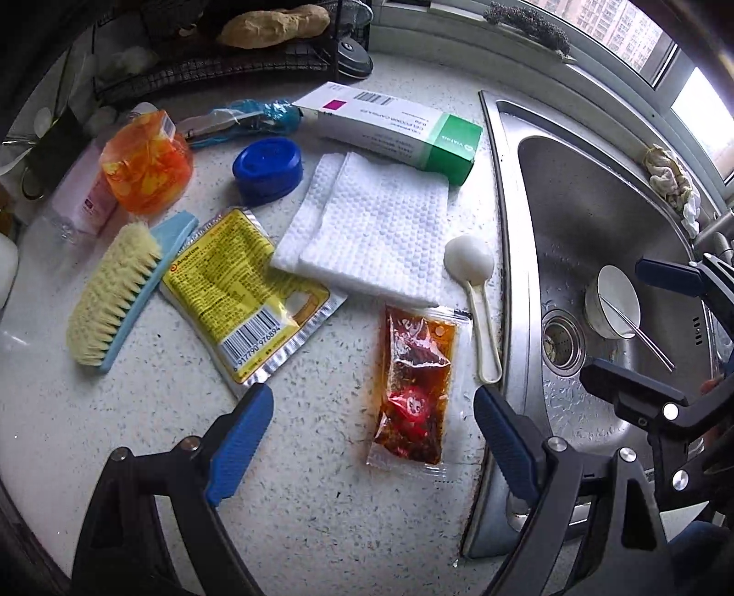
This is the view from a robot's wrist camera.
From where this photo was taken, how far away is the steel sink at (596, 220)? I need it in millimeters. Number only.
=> 311
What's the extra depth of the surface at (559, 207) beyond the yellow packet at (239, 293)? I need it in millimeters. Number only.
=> 189
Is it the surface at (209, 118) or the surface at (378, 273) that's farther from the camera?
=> surface at (209, 118)
